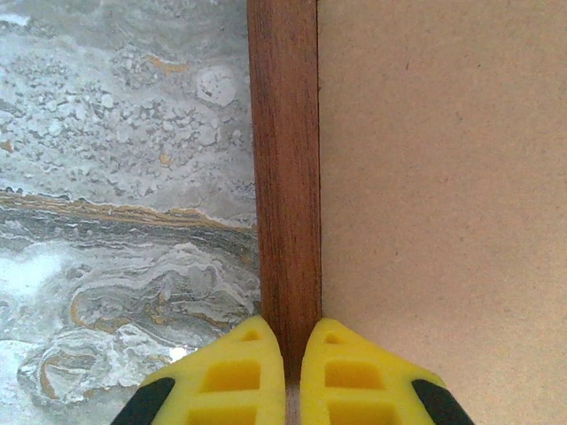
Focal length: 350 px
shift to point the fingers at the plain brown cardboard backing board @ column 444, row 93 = 4 centimeters right, 6 centimeters up
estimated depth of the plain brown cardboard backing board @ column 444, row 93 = 9 centimeters
